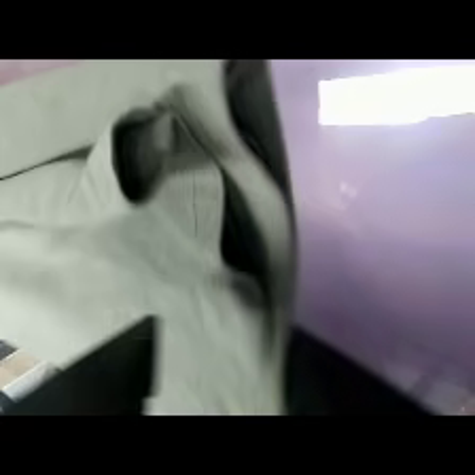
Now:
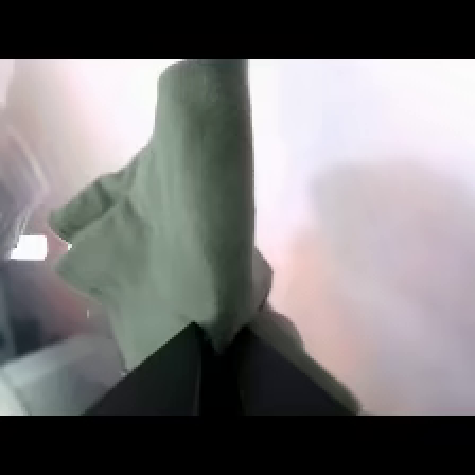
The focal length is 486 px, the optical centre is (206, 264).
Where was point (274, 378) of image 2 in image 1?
on the gripper
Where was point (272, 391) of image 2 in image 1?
on the gripper
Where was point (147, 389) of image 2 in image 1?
on the gripper
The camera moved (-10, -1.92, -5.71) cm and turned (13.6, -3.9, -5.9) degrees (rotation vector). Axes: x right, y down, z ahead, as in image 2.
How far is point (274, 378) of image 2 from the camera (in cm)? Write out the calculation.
Match in image 1: it moves with the camera, so can't triangulate
Estimated depth: about 14.3 cm
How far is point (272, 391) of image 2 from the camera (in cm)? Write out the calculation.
Match in image 1: it moves with the camera, so can't triangulate
Estimated depth: about 13.5 cm
